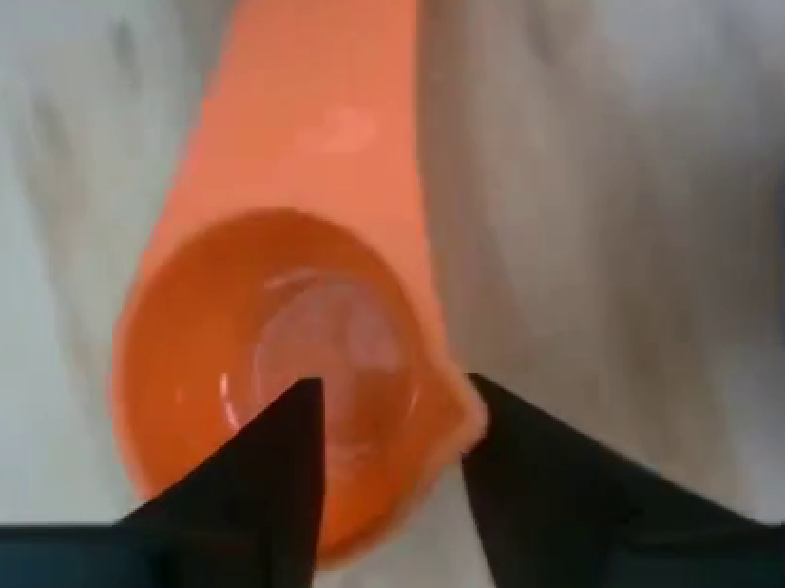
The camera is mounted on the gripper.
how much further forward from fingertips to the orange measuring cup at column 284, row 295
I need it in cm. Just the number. 1.0
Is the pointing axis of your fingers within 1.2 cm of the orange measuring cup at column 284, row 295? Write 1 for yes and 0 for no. 0
